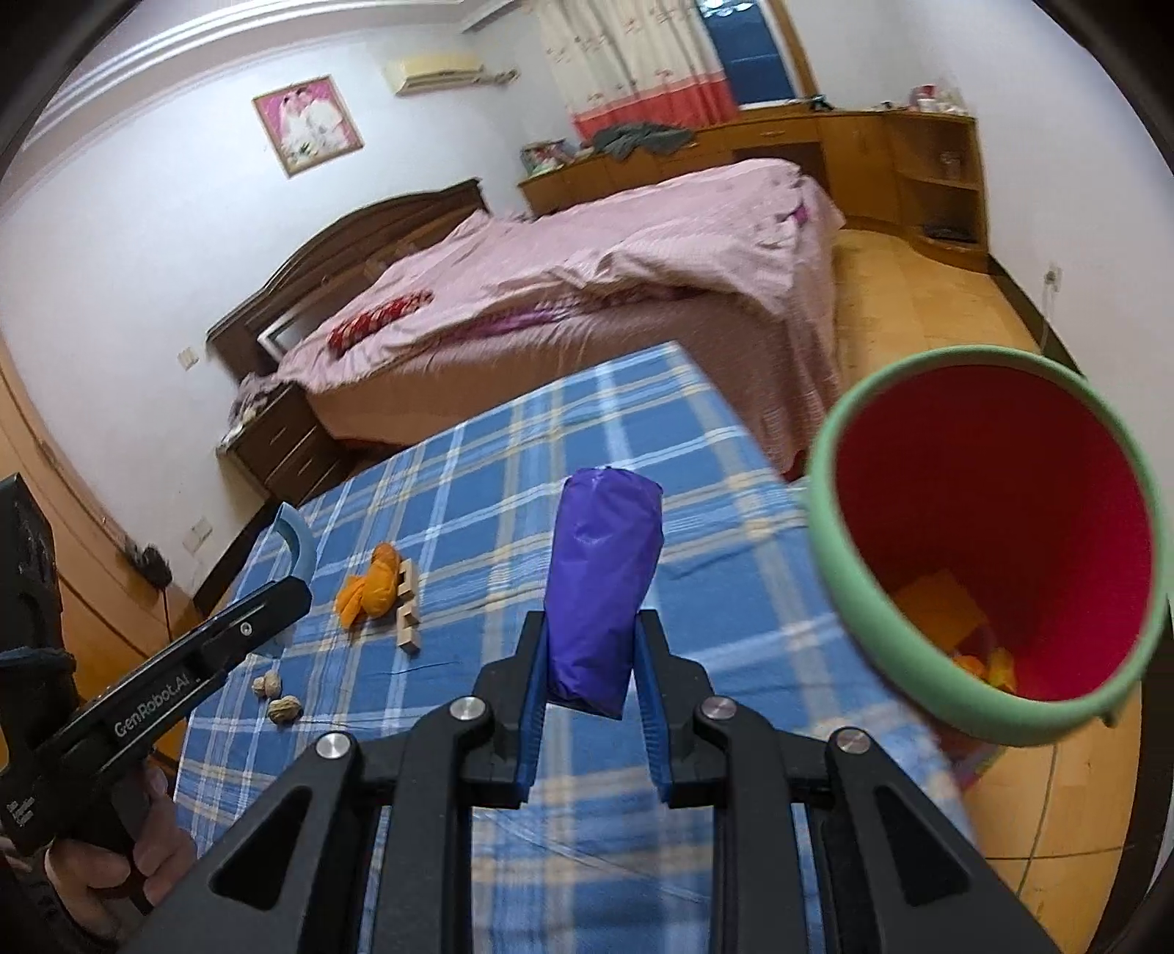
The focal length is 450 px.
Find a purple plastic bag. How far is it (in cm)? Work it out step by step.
Position in the image: (609, 534)
Edge pixels: (548, 577), (642, 599)
Apparent size = √((642 - 548)² + (599 - 577)²) = 97 px
Physical size ≈ 2.7 cm
Distance = focal length · physical size / apparent size = 450 · 2.7 / 97 = 12.5 cm
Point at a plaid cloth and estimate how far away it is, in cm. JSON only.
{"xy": [593, 866], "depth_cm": 13.7}
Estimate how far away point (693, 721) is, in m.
0.074
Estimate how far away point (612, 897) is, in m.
0.124
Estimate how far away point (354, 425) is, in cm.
158.6
